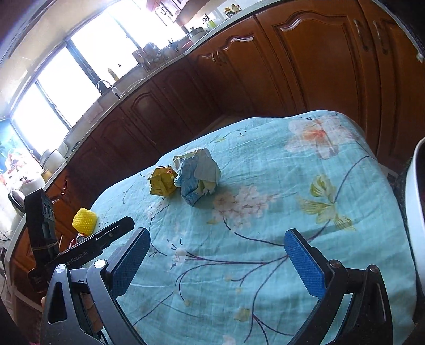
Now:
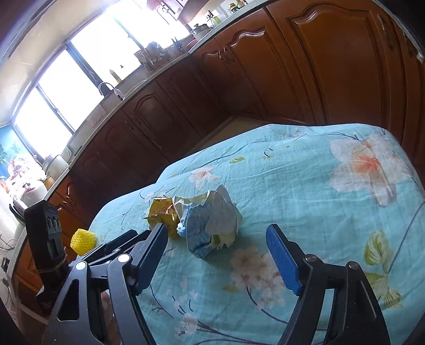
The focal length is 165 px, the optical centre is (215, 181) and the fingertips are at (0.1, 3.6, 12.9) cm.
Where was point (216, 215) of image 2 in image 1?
[201, 164]
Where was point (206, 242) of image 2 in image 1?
[195, 188]
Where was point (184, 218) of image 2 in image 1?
[180, 168]
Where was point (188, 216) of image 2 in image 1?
[183, 165]
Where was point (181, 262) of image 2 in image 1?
[175, 212]
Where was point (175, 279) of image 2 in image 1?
[169, 226]
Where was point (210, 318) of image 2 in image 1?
[196, 247]
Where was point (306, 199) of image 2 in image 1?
[267, 159]
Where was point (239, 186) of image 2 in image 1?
[221, 156]
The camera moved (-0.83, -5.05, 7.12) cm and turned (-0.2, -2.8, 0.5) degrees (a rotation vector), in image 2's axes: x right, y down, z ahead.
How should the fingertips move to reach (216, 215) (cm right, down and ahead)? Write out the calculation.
Same point in image 1: (201, 164)
Lens distortion: small
Corrected for the turn = (201, 164) rotated by (0.2, 2.8, -0.5) degrees = (209, 164)
Disparity in y = 164 - 215 = -51 px
Pixels from centre = 164 - 181 = -17 px
Depth = (focal length * move down - pixels from centre * move ahead) / disparity = (165 * (-5.05) - (-17) * 7.12) / (-51) = (-833.25 - (-121.04)) / (-51) = -712.21 / (-51) = 14.0 cm
Right of the camera = (x - centre x) * depth / focal length = (216 - 215) * 14.0 / 165 = 0.1 cm
Down from the camera = (y - centre y) * depth / focal length = (215 - 181) * 14.0 / 165 = 2.9 cm
From the fingertips = (right, down, depth) - fingertips = (0.1, 2.9, 14.0) - (0.1, 3.6, 12.9) = (0.0, -0.7, 1.1) cm
Between the fingers? maybe
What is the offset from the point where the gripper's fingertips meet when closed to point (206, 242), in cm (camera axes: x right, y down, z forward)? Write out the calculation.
Same point in image 1: (195, 188)
Lens distortion: too large to triangulate
Depth by eye: about 14.9 cm
Right of the camera: about -0.8 cm
Down from the camera: about 5.8 cm
From the fingertips = (right, down, depth) - fingertips = (-0.8, 5.8, 14.9) - (0.1, 3.6, 12.9) = (-0.9, 2.2, 2.0) cm
Between the fingers? no
